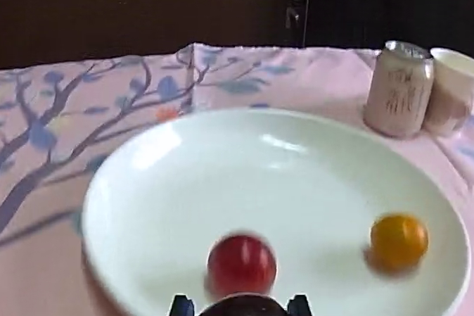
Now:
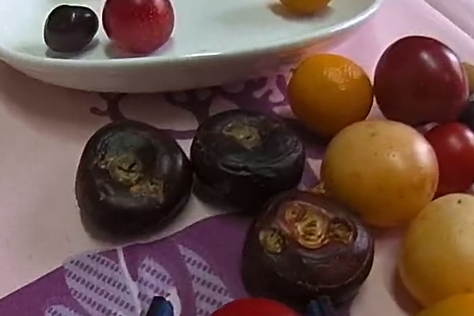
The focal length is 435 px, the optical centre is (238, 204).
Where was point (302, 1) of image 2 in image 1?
[394, 261]
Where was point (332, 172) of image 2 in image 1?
out of view
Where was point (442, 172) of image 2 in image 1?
out of view
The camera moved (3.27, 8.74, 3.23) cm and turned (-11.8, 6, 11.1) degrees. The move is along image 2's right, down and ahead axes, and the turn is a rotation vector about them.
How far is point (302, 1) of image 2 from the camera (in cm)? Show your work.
Same point in image 1: (394, 261)
Lens distortion: too large to triangulate
Depth ≈ 24.2 cm
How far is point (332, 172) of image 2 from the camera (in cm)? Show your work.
Same point in image 1: out of view, so can't triangulate
Depth ≈ 15.0 cm
